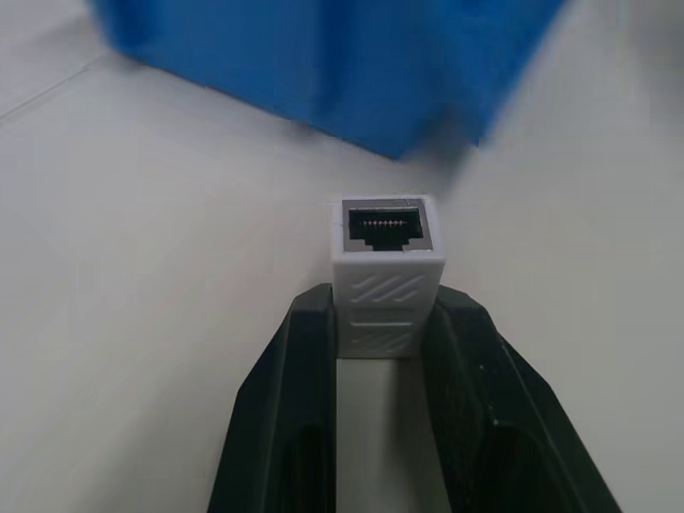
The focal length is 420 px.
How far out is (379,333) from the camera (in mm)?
87

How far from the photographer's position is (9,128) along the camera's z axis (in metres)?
0.142

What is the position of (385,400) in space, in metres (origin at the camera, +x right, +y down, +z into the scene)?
(0.009, 0.031, 0.092)

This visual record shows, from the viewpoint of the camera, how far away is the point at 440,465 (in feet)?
0.242

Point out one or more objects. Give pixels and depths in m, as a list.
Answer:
- tiny white boxy plastic coupler (385,271): 0.075 m

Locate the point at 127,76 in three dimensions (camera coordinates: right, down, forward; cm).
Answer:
(-8.3, -7.0, 16.1)

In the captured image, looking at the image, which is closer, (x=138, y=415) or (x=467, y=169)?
(x=138, y=415)

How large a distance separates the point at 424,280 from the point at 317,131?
9.0 centimetres

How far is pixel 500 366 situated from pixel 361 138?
3.65 inches

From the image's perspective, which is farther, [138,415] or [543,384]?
[138,415]

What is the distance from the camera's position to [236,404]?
6.3 cm

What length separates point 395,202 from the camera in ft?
0.269

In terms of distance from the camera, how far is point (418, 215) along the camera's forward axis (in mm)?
81

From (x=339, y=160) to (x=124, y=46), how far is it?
88mm

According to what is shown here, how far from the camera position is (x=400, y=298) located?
80 mm

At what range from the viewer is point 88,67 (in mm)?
164

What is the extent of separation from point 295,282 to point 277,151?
0.054m

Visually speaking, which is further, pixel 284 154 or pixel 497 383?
pixel 284 154
